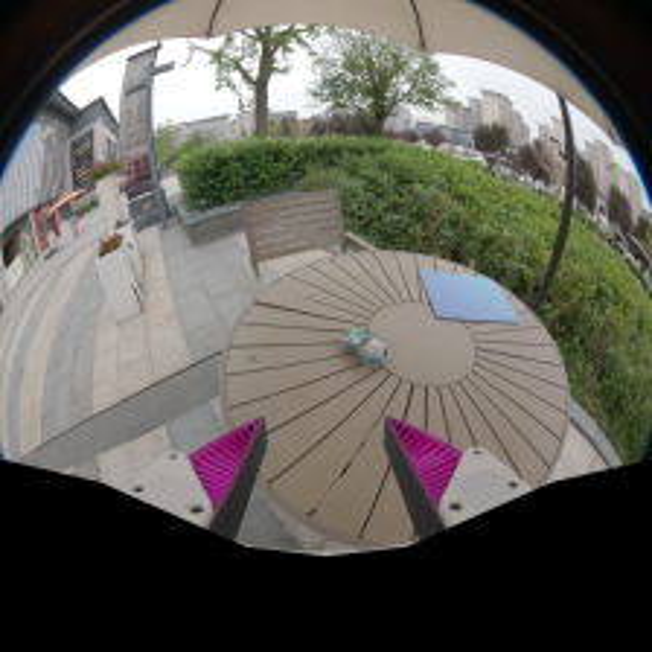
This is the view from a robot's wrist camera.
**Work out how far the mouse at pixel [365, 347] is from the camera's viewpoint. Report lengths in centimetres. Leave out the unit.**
46.2

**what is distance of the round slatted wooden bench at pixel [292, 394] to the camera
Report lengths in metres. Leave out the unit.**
0.416

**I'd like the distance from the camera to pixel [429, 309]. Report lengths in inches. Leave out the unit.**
22.6

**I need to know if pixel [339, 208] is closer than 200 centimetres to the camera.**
Yes

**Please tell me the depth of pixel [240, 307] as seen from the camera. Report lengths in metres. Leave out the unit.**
1.829

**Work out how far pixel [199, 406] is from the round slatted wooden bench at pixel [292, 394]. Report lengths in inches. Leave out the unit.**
41.8

